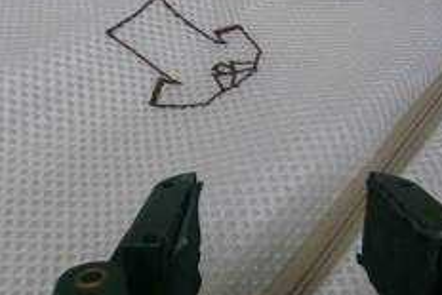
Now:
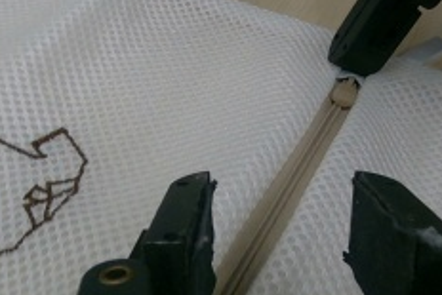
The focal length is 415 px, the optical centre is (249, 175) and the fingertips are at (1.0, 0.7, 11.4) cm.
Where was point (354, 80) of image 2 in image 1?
out of view
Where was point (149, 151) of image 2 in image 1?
[312, 53]
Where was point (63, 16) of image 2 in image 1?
out of view
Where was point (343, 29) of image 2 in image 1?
out of view
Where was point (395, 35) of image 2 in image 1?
out of view
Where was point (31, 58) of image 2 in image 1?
out of view
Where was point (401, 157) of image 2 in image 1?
out of view
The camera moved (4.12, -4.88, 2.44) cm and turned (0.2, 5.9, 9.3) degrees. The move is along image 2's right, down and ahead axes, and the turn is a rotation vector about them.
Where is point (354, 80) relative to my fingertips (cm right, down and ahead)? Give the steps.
Same point in image 1: out of view, so can't triangulate
Depth ≈ 20.5 cm
Right of the camera = (x - centre x) × depth / focal length = (354 - 249) × 20.5 / 415 = 5.2 cm
Down from the camera = (y - centre y) × depth / focal length = (80 - 175) × 20.5 / 415 = -4.7 cm
From the fingertips = (right, down, depth) - fingertips = (5.2, -4.7, 20.5) - (1.0, 0.7, 11.4) = (4.2, -5.4, 9.1) cm
If I closed now, would that point be between the fingertips? no
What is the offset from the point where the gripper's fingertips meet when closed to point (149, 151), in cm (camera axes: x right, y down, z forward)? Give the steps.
Same point in image 1: (312, 53)
Lens distortion: small
With the camera's turn undone = (312, 53) rotated by (-0.2, -5.9, -9.3) degrees = (249, 50)
Parallax in y = 50 - 151 = -101 px
Pixels from centre = 50 - 175 = -125 px
Depth = (focal length × move down - pixels from centre × move ahead) / parallax = (415 × (-4.88) - (-125) × 2.44) / (-101) = (-2025.2 - (-305)) / (-101) = -1720.2 / (-101) = 17.0 cm
Right of the camera = (x - centre x) × depth / focal length = (149 - 249) × 17.0 / 415 = -4.1 cm
Down from the camera = (y - centre y) × depth / focal length = (151 - 175) × 17.0 / 415 = -1.0 cm
From the fingertips = (right, down, depth) - fingertips = (-4.1, -1.0, 17.0) - (1.0, 0.7, 11.4) = (-5.1, -1.7, 5.6) cm
If I closed now, would that point be between the fingertips? no
